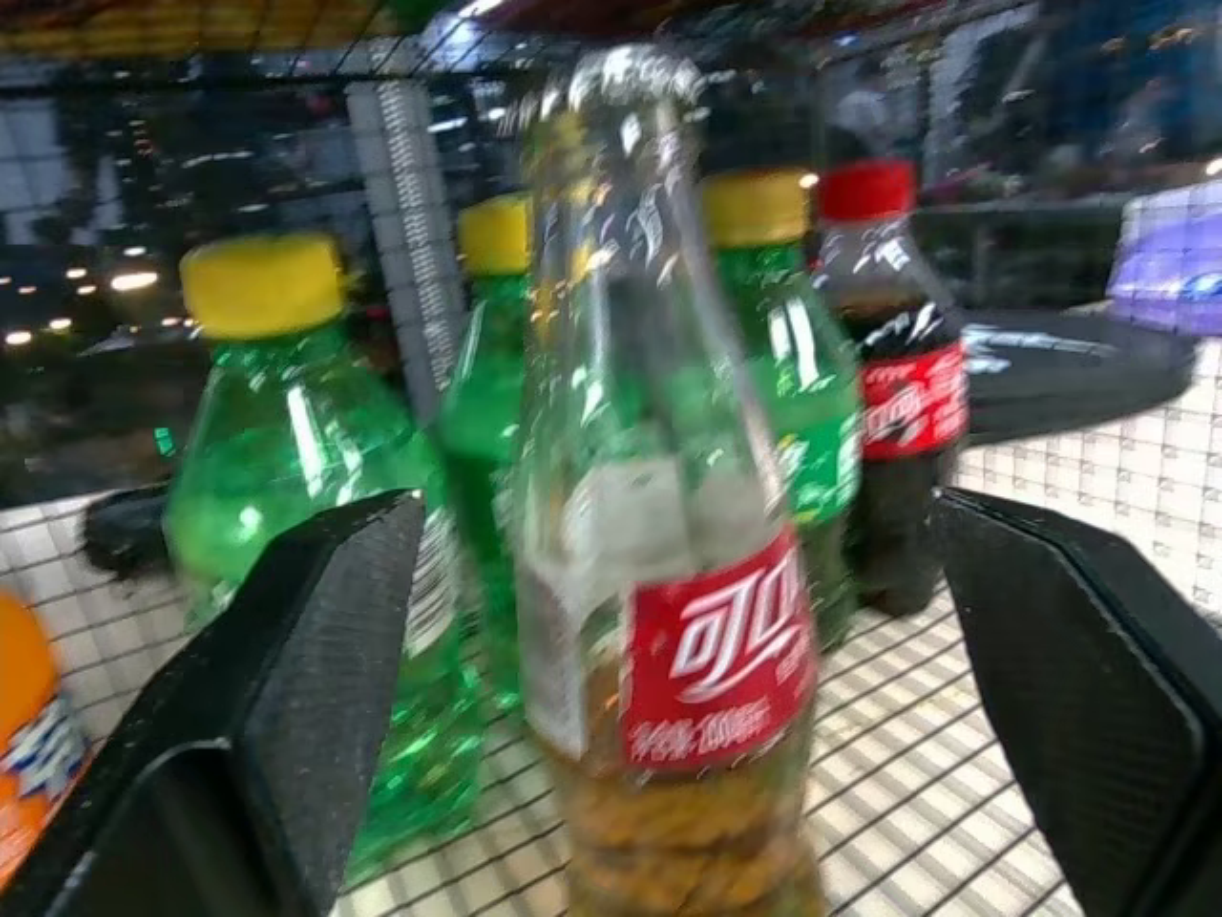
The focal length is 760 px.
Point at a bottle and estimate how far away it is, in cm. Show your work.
Position in the image: (892, 304)
Endpoints: (877, 161), (921, 607)
Apparent span = sqrt((921 - 877)^2 + (607 - 161)^2) = 448 px
Physical span ≈ 16.3 cm
Distance from the camera = focal length * physical span / apparent span = 760 * 16.3 / 448 = 27.7 cm
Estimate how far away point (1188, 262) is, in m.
0.57
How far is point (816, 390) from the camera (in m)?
0.22
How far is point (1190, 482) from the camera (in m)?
0.37
